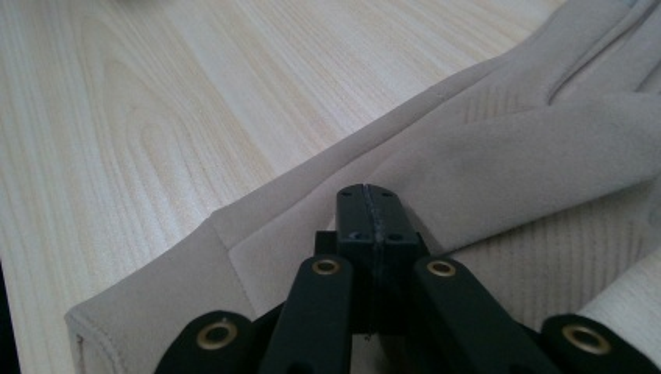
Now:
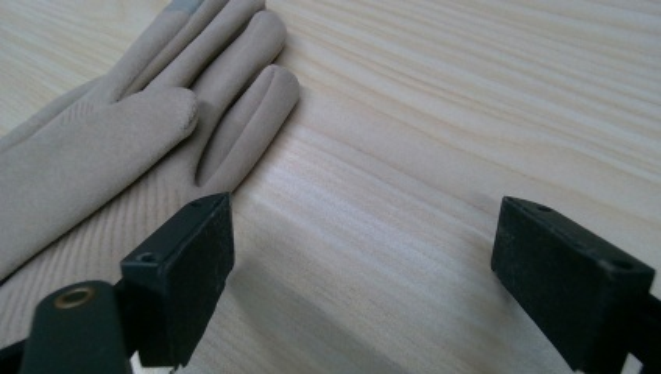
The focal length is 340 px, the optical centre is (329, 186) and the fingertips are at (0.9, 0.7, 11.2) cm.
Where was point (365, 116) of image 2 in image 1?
out of view
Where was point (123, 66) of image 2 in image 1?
[557, 57]
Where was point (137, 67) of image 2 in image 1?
[573, 62]
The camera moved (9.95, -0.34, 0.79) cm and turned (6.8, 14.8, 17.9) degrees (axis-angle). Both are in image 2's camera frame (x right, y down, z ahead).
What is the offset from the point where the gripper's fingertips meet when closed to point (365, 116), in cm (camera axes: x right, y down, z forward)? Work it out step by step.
Same point in image 1: out of view, so can't triangulate
Depth ≈ 13.4 cm
Right of the camera = (x - centre x) * depth / focal length = (365 - 329) * 13.4 / 340 = 1.4 cm
Down from the camera = (y - centre y) * depth / focal length = (116 - 186) * 13.4 / 340 = -2.8 cm
Offset = (right, down, depth) - fingertips = (1.4, -2.8, 13.4) - (0.9, 0.7, 11.2) = (0.5, -3.5, 2.2) cm
Between the fingers? no
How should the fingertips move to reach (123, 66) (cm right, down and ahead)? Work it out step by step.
Same point in image 1: (557, 57)
Lens distortion: small
Without the rotation = (557, 57) rotated by (-6.8, -14.8, -17.9) degrees = (406, 71)
Shift in x = 406 - 123 = 283 px
Pixels from centre = 406 - 329 = 77 px
Depth = (focal length * move right - pixels from centre * move ahead) / shift = (340 * 9.95 - 77 * 0.79) / 283 = (3383 - 60.83) / 283 = 3322.17 / 283 = 11.7 cm
Right of the camera = (x - centre x) * depth / focal length = (123 - 329) * 11.7 / 340 = -7.1 cm
Down from the camera = (y - centre y) * depth / focal length = (66 - 186) * 11.7 / 340 = -4.1 cm
Offset = (right, down, depth) - fingertips = (-7.1, -4.1, 11.7) - (0.9, 0.7, 11.2) = (-8.0, -4.8, 0.5) cm
Between the fingers? no
